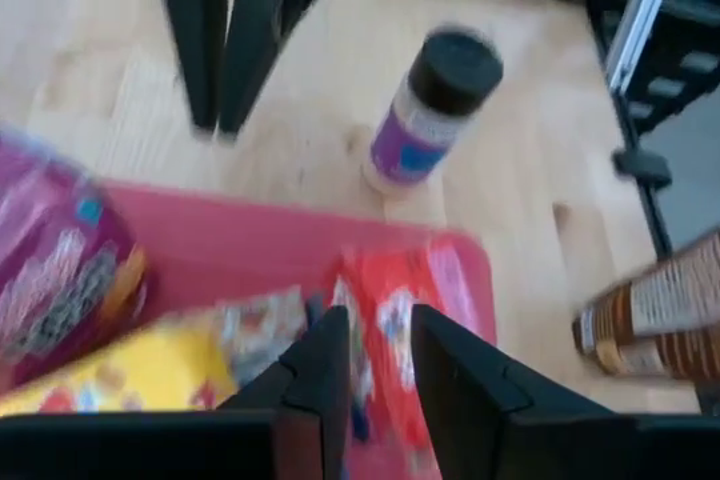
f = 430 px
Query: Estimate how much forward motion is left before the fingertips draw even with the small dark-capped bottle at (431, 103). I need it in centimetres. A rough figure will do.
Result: About 14 centimetres.
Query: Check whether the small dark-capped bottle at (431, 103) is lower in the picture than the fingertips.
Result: No.
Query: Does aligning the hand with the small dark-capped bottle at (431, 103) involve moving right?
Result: Yes.
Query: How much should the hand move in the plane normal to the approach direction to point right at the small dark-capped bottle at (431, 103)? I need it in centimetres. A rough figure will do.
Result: Right: 4 centimetres and up: 5 centimetres.
